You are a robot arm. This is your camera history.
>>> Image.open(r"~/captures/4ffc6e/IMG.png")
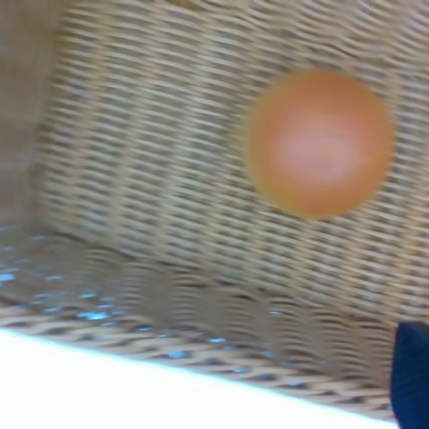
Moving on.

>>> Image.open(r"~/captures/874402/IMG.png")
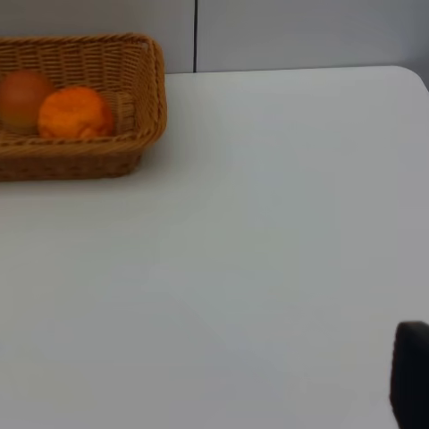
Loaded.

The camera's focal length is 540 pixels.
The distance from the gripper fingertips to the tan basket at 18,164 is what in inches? 16.6 inches
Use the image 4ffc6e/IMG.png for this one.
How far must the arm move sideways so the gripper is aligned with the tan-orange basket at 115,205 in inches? left 1.2 inches
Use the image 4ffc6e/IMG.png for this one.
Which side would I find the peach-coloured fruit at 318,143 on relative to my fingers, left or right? right
